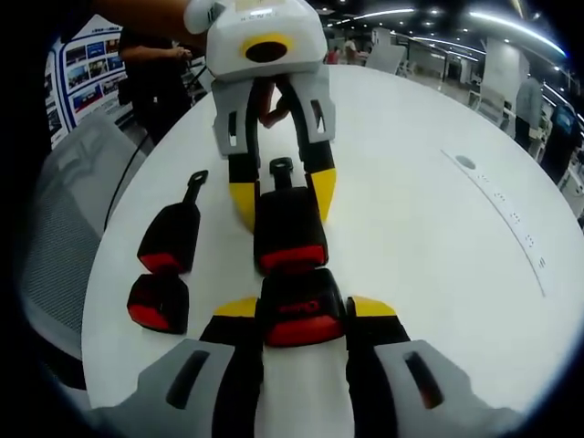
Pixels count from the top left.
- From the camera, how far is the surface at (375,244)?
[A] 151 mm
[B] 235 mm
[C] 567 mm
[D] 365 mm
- [A] 151 mm
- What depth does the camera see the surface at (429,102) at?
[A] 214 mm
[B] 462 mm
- [B] 462 mm
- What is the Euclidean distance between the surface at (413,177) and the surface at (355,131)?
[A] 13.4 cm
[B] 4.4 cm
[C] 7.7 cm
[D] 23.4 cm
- [A] 13.4 cm
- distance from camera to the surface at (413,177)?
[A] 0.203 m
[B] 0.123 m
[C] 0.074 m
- [A] 0.203 m
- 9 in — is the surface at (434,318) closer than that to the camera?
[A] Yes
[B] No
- [A] Yes
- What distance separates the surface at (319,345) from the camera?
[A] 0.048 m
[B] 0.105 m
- [B] 0.105 m
